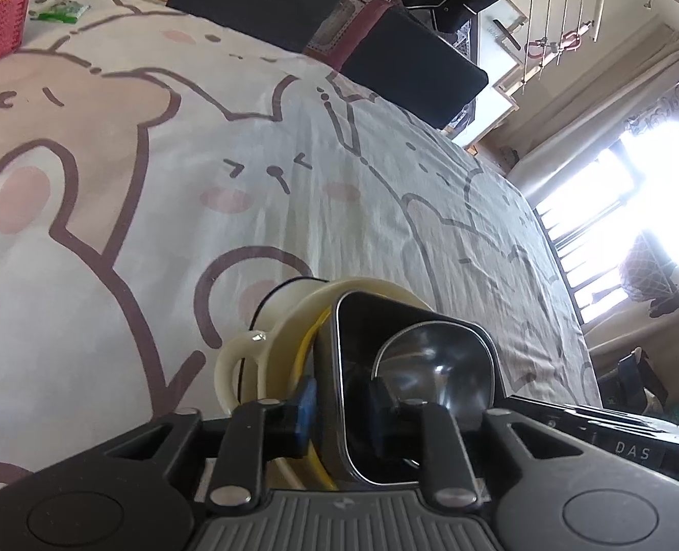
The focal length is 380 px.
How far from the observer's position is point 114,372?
0.195 m

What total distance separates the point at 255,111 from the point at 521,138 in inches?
125.27

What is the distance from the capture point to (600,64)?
2.240 meters

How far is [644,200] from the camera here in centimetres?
208.4

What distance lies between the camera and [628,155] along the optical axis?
221.7 centimetres

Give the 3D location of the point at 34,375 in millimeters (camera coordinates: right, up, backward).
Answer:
(-177, -55, -162)

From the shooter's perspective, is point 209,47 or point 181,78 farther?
point 209,47

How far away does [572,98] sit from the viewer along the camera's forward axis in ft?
8.269

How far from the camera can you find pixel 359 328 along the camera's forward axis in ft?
0.647

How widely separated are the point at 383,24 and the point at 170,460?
1117mm

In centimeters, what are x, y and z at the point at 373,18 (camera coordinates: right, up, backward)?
(16.0, 126.7, -155.5)

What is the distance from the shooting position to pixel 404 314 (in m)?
0.206

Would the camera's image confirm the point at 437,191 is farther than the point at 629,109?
No

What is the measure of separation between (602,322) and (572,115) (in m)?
1.698

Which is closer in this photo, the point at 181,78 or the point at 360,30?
the point at 181,78

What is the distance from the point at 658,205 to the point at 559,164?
85.4cm

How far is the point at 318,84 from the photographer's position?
519mm
